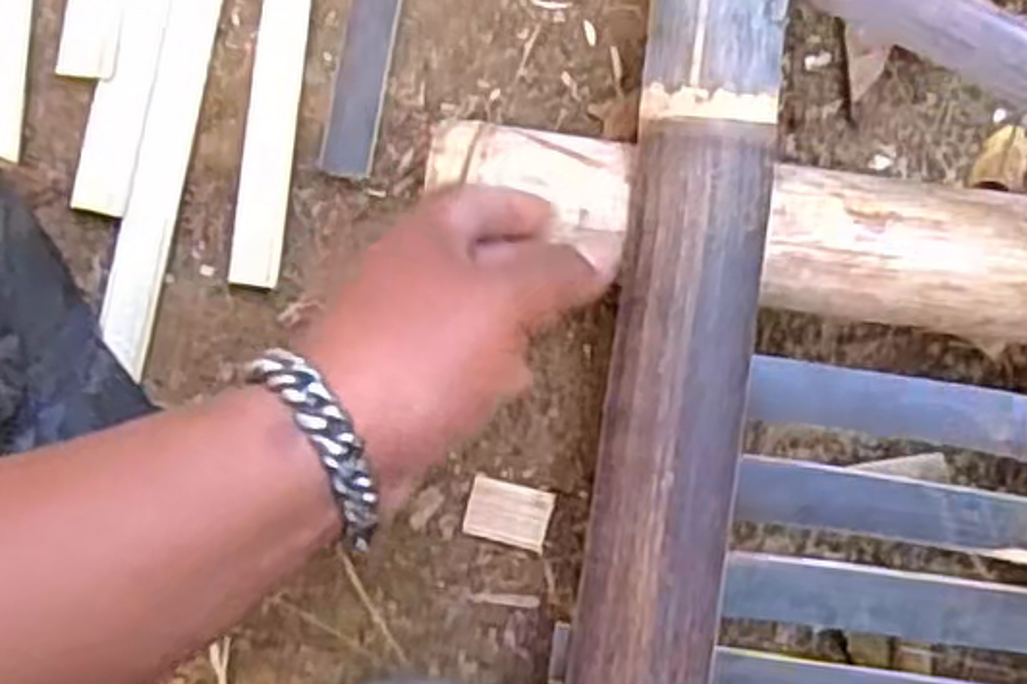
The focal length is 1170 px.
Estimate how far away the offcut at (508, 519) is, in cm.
51.3
